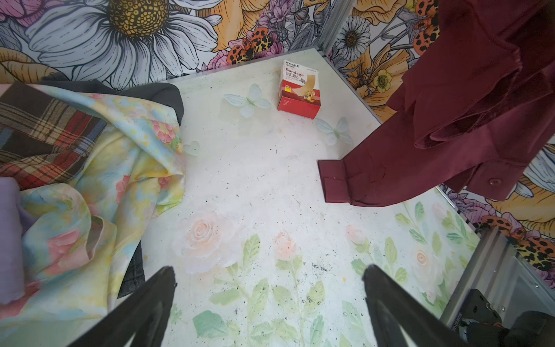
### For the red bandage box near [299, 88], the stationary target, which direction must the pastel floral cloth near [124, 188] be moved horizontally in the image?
right

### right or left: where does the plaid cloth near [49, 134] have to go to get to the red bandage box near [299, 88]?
right

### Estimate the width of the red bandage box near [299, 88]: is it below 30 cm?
Yep

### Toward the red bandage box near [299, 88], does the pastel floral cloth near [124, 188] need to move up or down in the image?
up

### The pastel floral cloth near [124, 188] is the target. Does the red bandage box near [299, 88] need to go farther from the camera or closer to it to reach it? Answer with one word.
closer

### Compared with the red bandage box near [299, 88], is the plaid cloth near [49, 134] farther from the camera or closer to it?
closer

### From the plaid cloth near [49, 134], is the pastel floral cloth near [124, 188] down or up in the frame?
down

